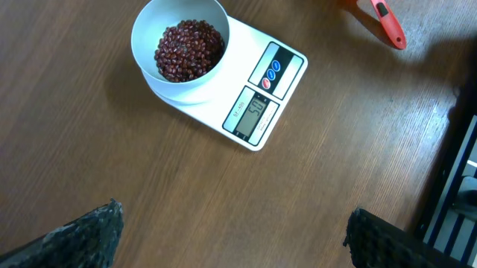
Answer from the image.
In the wrist camera's image, what's the vertical gap between the bowl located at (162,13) and the gripper's pointing direction?
A) 76 mm down B) 76 mm up
B
In this camera frame, is the orange-red plastic scoop above or below where the gripper is pointing, i.e. should it move up or down?
A) down B) up
B
I need the distance from the fingertips to the white scale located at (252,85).
A) 467 mm B) 262 mm
B
Checking alignment with the bowl: does the arm go left or right?
A) right B) left
B
Report the distance the orange-red plastic scoop lies ahead of the fingertips along the gripper's heading.
A) 306 mm B) 183 mm C) 852 mm D) 511 mm
A
Relative to the hand, does the orange-red plastic scoop fall on the left or right?
A) left B) right
B
